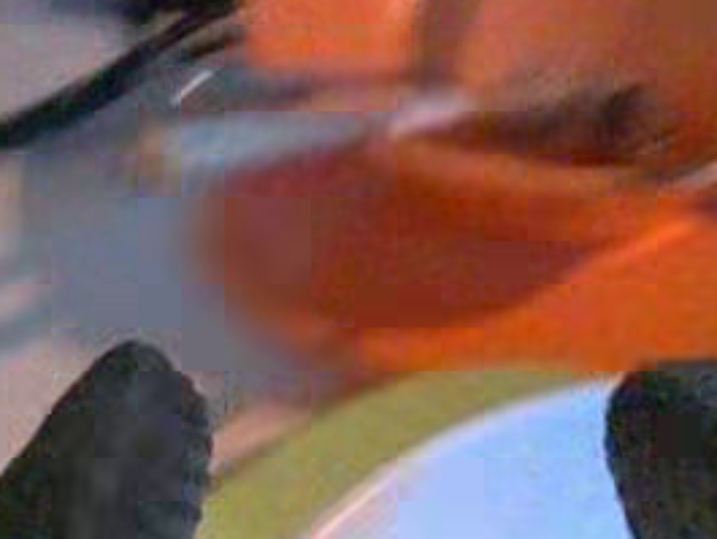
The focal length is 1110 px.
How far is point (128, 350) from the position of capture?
3.95 inches

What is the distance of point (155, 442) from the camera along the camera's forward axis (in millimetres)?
88

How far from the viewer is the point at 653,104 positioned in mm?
379

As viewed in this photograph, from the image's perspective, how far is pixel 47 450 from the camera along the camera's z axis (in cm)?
8.2

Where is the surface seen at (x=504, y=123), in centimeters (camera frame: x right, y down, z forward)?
(4.2, -4.2, 32.4)

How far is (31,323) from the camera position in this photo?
32.9 cm

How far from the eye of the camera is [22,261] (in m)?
0.353

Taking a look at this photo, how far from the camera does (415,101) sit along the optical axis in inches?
11.39

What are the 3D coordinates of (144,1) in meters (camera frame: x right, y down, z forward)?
(-0.095, -0.118, 0.492)

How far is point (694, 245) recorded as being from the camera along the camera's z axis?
0.335 metres

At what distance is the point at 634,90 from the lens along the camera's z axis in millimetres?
382
